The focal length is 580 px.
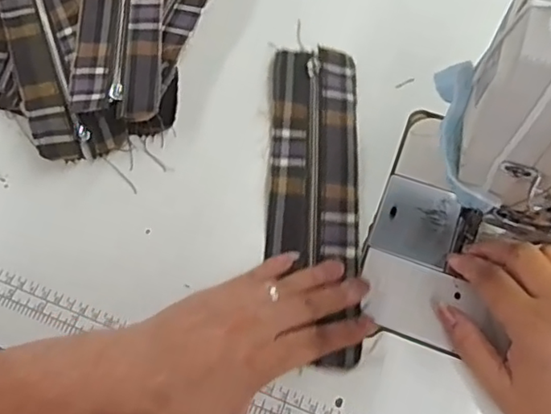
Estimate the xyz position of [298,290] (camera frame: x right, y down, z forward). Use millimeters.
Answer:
(15, 55, 382)

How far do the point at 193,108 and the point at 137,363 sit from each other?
0.720 feet

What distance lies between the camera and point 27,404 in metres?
0.30

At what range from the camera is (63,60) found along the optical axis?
462mm

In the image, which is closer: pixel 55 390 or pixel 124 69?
pixel 55 390

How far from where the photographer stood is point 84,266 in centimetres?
40.8

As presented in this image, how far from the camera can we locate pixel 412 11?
1.679 feet

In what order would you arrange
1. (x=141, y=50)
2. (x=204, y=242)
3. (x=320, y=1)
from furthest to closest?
(x=320, y=1), (x=141, y=50), (x=204, y=242)

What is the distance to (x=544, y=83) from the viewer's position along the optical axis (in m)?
0.23

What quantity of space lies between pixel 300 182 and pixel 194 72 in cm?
13.1

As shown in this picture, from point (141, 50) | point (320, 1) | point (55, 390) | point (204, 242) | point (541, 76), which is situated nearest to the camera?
point (541, 76)

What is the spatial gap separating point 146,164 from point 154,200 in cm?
3.1

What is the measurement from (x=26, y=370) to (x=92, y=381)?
1.42 inches

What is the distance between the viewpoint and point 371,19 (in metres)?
0.51

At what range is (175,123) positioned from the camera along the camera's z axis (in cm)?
45.5

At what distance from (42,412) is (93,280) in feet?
0.39

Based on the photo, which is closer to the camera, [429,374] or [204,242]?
[429,374]

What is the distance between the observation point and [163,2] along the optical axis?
49.0cm

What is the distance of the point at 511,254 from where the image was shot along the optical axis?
0.37 meters

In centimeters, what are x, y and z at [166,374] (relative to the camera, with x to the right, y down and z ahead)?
(-6.1, 9.4, 32.3)

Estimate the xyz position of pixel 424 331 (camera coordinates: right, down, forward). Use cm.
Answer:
(10.0, 8.4, 39.4)

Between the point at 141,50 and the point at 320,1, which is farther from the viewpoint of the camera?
the point at 320,1

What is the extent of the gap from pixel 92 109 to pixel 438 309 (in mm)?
292
